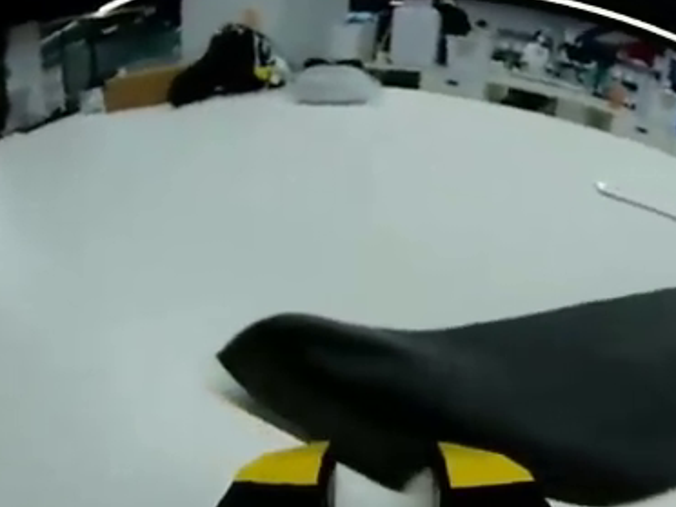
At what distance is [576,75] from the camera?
4.045m

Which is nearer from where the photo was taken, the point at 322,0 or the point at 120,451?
the point at 120,451

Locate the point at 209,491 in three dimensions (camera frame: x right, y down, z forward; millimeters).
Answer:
(-47, 80, 109)

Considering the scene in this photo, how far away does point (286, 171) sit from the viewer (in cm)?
38.7

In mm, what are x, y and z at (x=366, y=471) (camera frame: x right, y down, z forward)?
(8, 73, 115)

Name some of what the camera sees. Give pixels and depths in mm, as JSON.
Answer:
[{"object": "table", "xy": [113, 331], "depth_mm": 180}, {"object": "dark grey sleeve", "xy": [549, 386], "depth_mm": 135}]

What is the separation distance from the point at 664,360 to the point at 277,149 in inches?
17.51

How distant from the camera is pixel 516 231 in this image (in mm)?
276

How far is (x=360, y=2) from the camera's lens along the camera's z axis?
4.629 meters

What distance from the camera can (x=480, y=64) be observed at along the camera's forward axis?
203.6cm

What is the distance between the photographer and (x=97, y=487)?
0.104m

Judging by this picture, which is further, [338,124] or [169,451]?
[338,124]

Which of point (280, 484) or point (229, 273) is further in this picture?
point (229, 273)

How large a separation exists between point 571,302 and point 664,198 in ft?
1.235

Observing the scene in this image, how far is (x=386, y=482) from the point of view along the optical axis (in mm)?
114

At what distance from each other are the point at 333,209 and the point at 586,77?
5.468 meters

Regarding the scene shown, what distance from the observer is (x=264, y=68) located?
0.934 m

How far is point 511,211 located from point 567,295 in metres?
0.124
